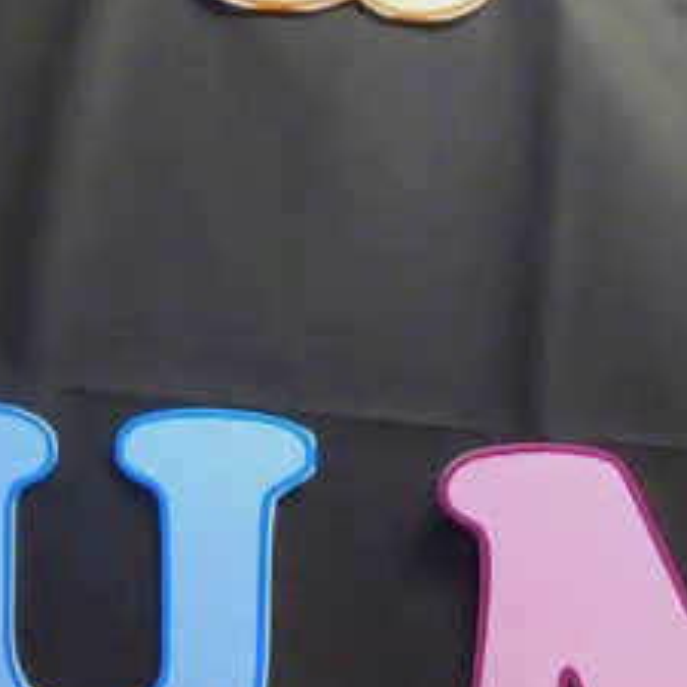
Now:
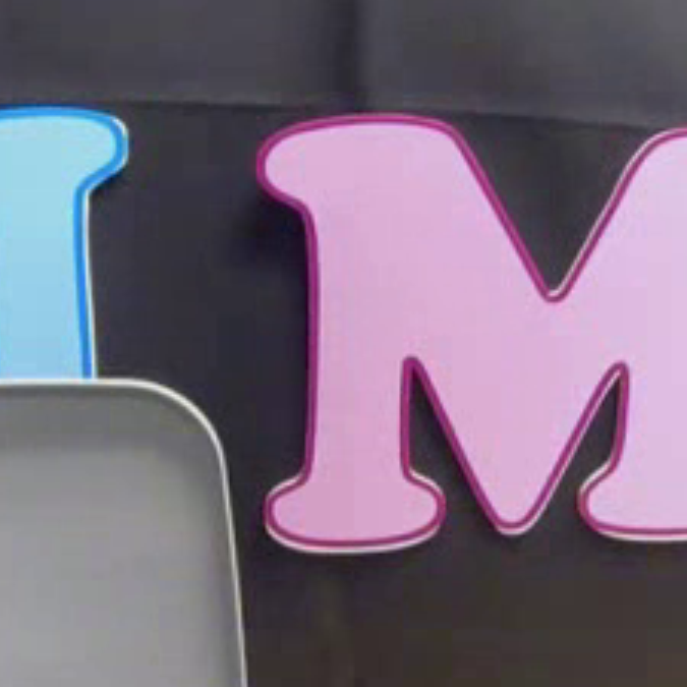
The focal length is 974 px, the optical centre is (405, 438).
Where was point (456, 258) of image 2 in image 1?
[614, 578]
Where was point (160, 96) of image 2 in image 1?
[348, 410]
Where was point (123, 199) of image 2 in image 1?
[307, 506]
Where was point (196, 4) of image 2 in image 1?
[387, 317]
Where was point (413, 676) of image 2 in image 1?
out of view
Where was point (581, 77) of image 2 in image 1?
out of view
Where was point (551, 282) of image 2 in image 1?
out of view
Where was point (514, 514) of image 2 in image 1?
out of view
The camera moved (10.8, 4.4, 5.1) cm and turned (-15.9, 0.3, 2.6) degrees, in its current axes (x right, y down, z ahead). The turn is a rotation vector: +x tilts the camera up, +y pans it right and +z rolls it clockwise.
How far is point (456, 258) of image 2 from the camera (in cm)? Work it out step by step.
In image 1: (614, 578)
Lens distortion: too large to triangulate
Depth by eye ≈ 60.1 cm
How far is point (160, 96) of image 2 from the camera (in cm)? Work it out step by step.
In image 1: (348, 410)
Lens distortion: too large to triangulate
Depth by eye ≈ 56.4 cm
